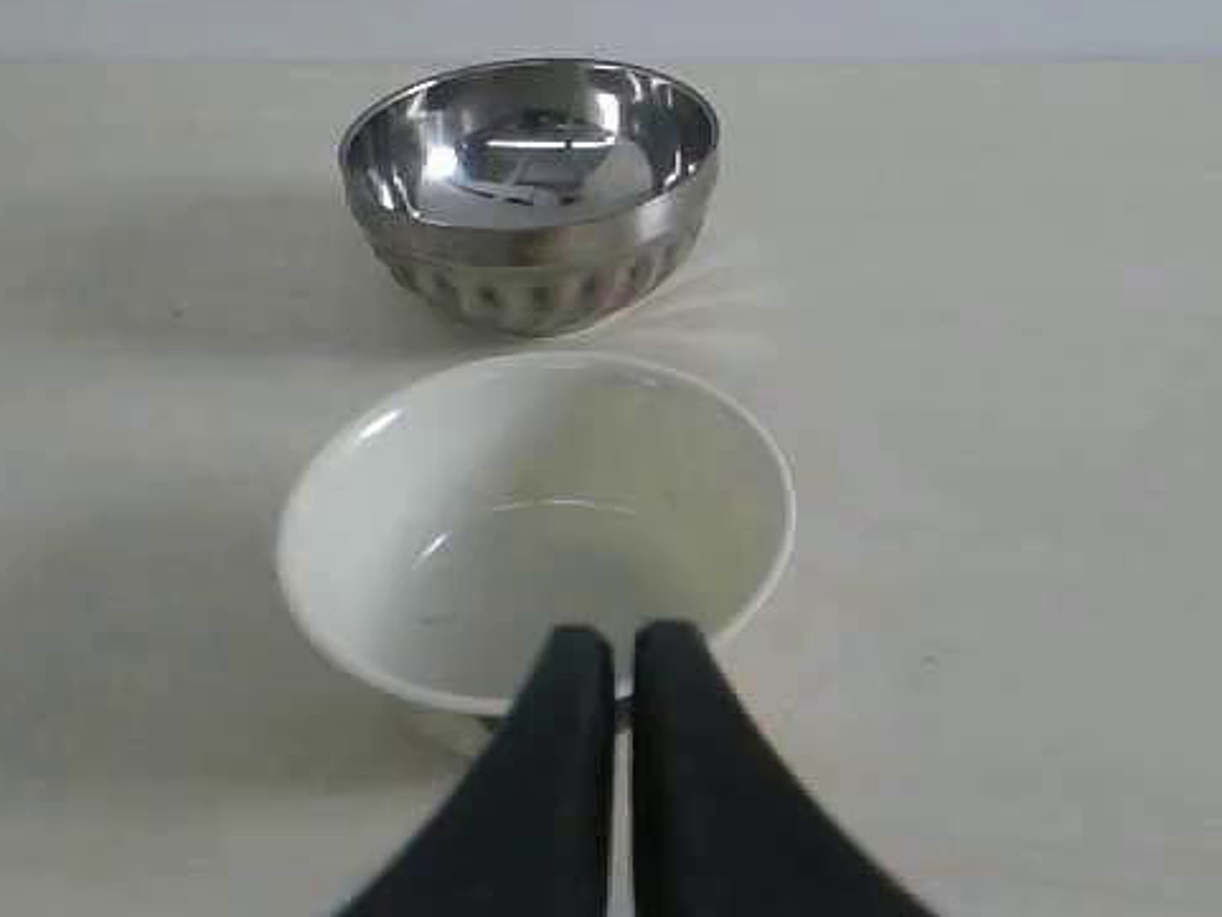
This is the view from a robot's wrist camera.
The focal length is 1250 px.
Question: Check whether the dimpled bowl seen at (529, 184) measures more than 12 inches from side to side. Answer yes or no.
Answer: no

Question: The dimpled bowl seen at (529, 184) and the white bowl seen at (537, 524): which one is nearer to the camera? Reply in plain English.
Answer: Between the dimpled bowl seen at (529, 184) and the white bowl seen at (537, 524), the one that comes first in depth is the white bowl.

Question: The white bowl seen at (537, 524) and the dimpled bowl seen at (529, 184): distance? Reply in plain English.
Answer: The distance of the white bowl seen at (537, 524) from the dimpled bowl seen at (529, 184) is about 6.7 inches.

